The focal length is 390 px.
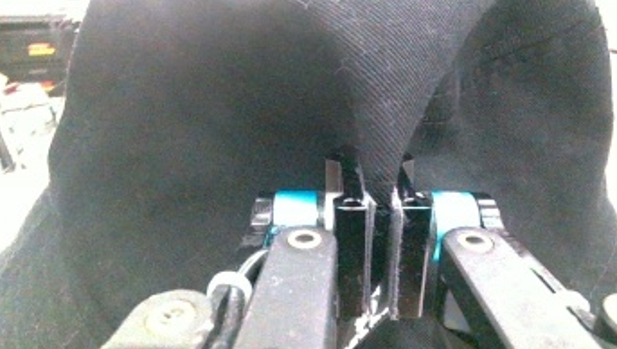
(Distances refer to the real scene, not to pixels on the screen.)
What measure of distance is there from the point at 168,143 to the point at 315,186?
0.169 ft

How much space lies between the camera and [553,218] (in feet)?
0.501

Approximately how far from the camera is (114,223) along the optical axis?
0.454 feet

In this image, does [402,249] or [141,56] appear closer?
[402,249]

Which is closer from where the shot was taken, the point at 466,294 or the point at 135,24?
the point at 466,294

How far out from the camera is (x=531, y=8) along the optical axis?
138 mm

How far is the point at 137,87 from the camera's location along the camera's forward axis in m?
0.127

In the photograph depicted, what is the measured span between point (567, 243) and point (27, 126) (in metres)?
1.683

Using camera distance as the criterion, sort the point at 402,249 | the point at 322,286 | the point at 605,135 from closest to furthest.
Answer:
the point at 322,286
the point at 402,249
the point at 605,135

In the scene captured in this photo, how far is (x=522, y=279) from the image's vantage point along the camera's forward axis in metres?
0.063

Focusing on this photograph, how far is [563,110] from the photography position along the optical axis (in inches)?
5.93

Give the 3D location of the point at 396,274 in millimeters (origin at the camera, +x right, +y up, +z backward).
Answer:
(20, -23, -88)

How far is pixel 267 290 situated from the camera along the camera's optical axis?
0.063 meters

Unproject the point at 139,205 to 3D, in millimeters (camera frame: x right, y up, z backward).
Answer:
(-58, -11, -137)

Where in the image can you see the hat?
[243, 107]

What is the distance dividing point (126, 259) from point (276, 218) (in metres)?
0.075

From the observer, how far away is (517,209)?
150 mm

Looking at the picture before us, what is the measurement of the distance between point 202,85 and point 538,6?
0.407 ft
